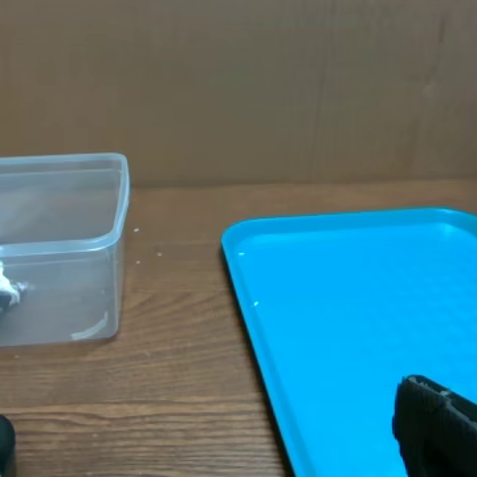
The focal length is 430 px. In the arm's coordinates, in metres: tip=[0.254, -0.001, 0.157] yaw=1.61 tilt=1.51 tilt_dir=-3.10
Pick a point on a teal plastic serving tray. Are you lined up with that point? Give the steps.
Teal plastic serving tray: at (390, 296)
Spot straight below the gripper: below the picture
Offset right in the picture ~ 0.179 m
Offset up in the picture ~ 0.247 m
Picture right, in the arm's axes = (cos(yaw), sin(yaw)) = (cos(1.61), sin(1.61)) = (-0.039, 0.999)
Picture up, in the arm's axes = (-sin(yaw), cos(yaw)) = (-0.999, -0.039)
Move = offset right * picture right + offset up * picture up = 0.179 * (-0.039, 0.999) + 0.247 * (-0.999, -0.039) = (-0.254, 0.169) m
New position = tip + move = (0.254, -0.001) + (-0.254, 0.169) = (0.000, 0.168) m
Distance to move = sqrt((-0.254)**2 + 0.169**2) = 0.305 m
Lined up (within 0.02 m)? 0.305 >= 0.02, so no
